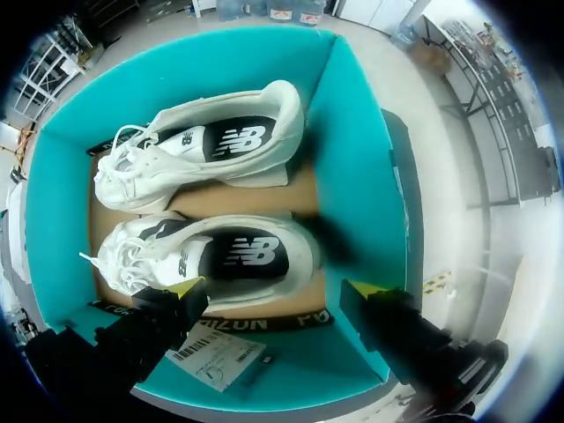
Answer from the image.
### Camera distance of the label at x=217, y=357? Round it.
13 centimeters

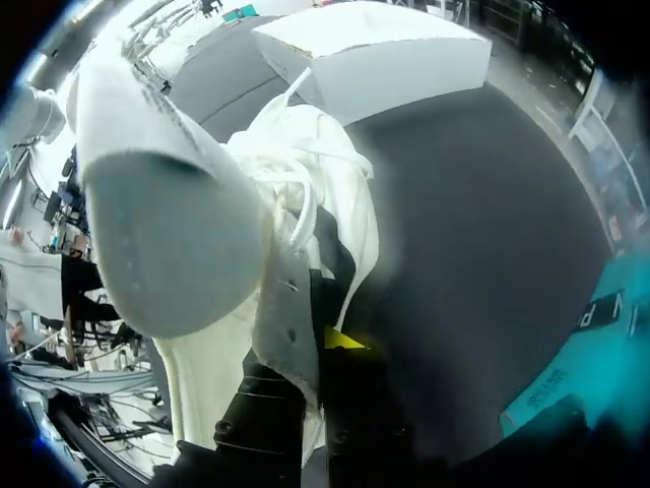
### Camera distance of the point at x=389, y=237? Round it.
18 centimeters

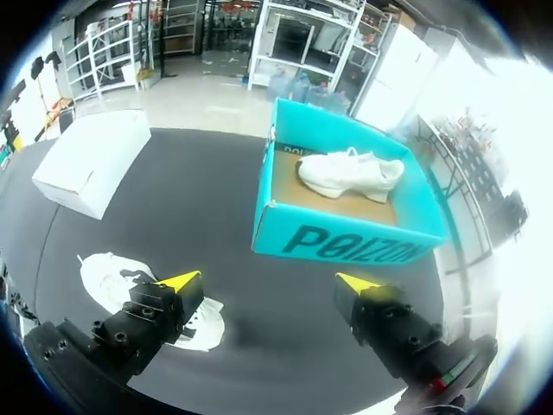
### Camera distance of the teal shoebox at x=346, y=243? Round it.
26 centimeters

